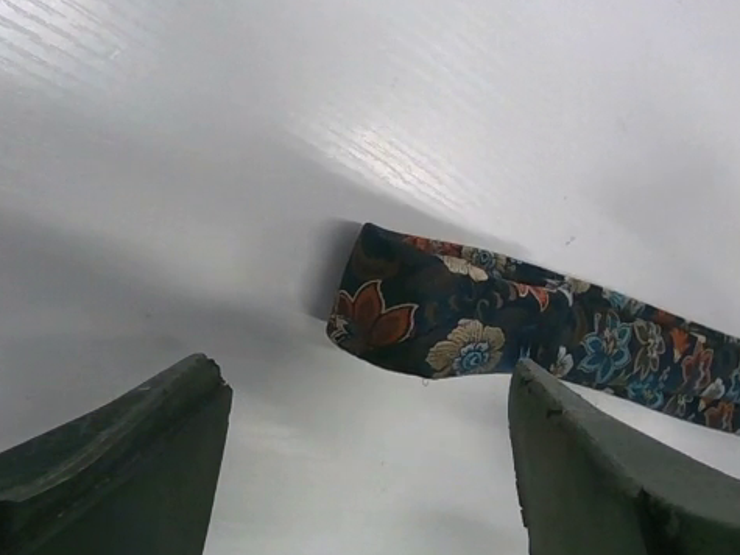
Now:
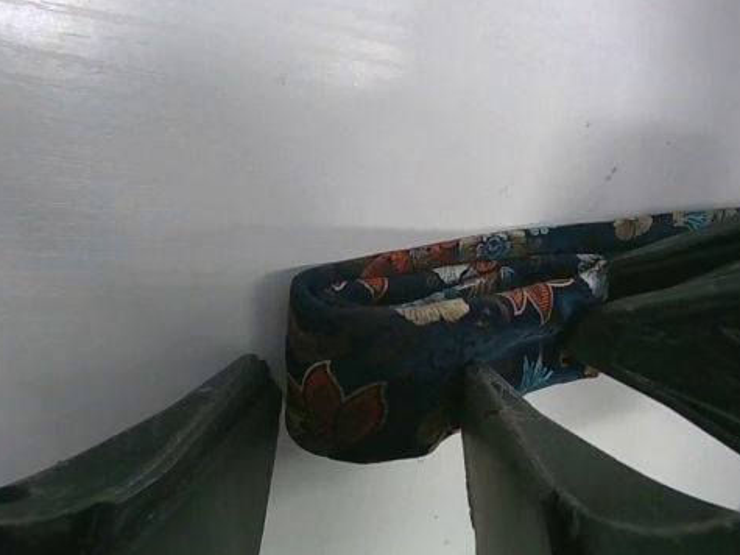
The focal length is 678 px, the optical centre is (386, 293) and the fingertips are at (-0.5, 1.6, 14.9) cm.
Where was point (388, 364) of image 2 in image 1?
[422, 293]
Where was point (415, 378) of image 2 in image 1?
[438, 311]
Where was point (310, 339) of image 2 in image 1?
[370, 262]
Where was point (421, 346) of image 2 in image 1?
[448, 288]
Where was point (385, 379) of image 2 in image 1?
[417, 303]
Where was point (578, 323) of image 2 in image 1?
[558, 333]
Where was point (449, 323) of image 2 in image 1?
[472, 281]
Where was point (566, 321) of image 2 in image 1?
[551, 325]
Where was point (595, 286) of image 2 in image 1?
[572, 306]
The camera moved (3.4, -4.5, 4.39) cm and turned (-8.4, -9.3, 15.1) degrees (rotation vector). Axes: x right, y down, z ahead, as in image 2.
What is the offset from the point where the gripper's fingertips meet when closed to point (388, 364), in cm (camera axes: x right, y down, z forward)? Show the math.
Match in image 1: (422, 293)
Lens distortion: small
Without the rotation = (422, 293) rotated by (8.4, 9.3, -15.1) degrees = (520, 168)
Shift in y = 168 - 364 = -196 px
Pixels from centre = 168 - 293 = -125 px
Depth = (focal length × move down - pixels from centre × move ahead) / shift = (678 × (-4.5) - (-125) × 4.39) / (-196) = (-3051 - (-548.75)) / (-196) = -2502.25 / (-196) = 12.8 cm
Right of the camera = (x - centre x) × depth / focal length = (388 - 386) × 12.8 / 678 = 0.0 cm
Down from the camera = (y - centre y) × depth / focal length = (364 - 293) × 12.8 / 678 = 1.3 cm
From the fingertips = (right, down, depth) - fingertips = (0.0, 1.3, 12.8) - (-0.5, 1.6, 14.9) = (0.5, -0.3, -2.1) cm
Between the fingers? no
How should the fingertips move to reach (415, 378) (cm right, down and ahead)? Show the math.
Match in image 1: (438, 311)
Lens distortion: small
Without the rotation = (438, 311) rotated by (8.4, 9.3, -15.1) degrees = (541, 182)
Shift in y = 182 - 378 = -196 px
Pixels from centre = 182 - 293 = -111 px
Depth = (focal length × move down - pixels from centre × move ahead) / shift = (678 × (-4.5) - (-111) × 4.39) / (-196) = (-3051 - (-487.29)) / (-196) = -2563.71 / (-196) = 13.1 cm
Right of the camera = (x - centre x) × depth / focal length = (415 - 386) × 13.1 / 678 = 0.6 cm
Down from the camera = (y - centre y) × depth / focal length = (378 - 293) × 13.1 / 678 = 1.6 cm
From the fingertips = (right, down, depth) - fingertips = (0.6, 1.6, 13.1) - (-0.5, 1.6, 14.9) = (1.1, 0.0, -1.8) cm
Between the fingers? maybe
